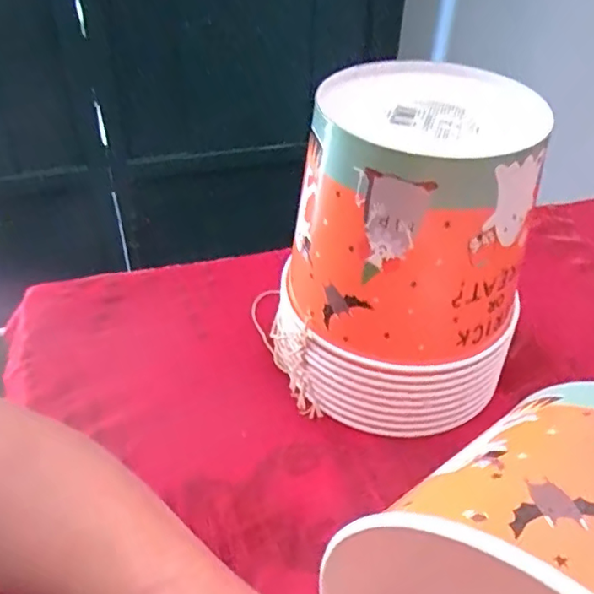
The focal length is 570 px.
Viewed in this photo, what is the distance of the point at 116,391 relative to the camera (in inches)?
16.25

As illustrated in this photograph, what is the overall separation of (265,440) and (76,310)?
0.210m

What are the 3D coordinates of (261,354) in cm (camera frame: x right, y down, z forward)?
(-2.7, 4.4, 44.0)

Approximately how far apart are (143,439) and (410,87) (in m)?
0.288

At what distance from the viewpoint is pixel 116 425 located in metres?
0.392

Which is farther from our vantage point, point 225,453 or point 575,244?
point 575,244

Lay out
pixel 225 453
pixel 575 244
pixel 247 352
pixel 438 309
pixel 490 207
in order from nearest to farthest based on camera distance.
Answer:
pixel 490 207 < pixel 438 309 < pixel 225 453 < pixel 247 352 < pixel 575 244

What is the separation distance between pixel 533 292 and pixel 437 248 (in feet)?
0.798

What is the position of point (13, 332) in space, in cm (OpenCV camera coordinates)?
(-23.9, 3.0, 48.4)

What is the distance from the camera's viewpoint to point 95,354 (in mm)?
446

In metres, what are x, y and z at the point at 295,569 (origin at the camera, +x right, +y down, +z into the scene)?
(-0.001, 0.152, 0.320)

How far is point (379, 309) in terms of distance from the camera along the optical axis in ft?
1.086

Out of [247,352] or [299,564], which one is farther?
[247,352]

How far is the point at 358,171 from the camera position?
29.8 centimetres

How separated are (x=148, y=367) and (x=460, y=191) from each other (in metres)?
0.262

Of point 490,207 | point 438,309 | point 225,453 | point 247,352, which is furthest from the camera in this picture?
point 247,352

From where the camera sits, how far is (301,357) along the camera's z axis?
0.391 metres

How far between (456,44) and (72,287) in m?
1.126

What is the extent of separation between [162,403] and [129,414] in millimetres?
23

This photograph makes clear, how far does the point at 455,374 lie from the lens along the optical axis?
367mm

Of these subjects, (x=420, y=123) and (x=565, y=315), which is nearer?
(x=420, y=123)

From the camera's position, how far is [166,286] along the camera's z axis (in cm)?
50.8

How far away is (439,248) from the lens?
30.5 cm
